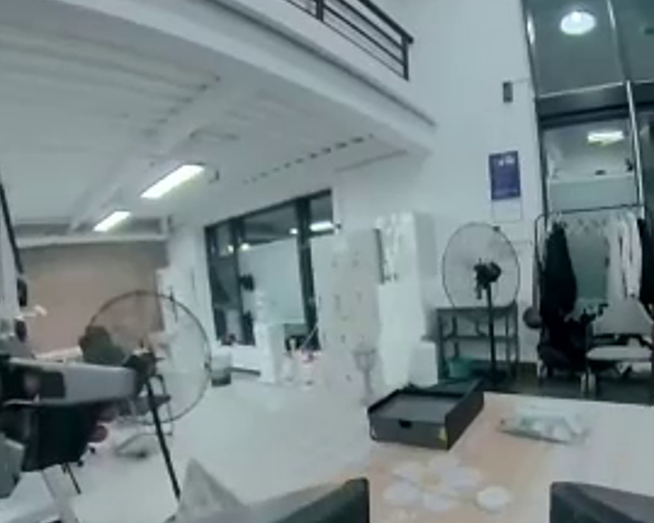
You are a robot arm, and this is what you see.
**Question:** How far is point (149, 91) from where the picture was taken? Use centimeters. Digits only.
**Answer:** 285.3

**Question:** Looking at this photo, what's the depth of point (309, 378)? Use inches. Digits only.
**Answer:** 179.8

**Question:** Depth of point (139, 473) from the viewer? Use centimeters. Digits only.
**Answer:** 294.6

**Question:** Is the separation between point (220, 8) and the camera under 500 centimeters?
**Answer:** Yes

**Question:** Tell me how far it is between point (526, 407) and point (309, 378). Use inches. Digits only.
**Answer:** 160.8

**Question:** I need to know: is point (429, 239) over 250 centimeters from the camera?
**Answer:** Yes

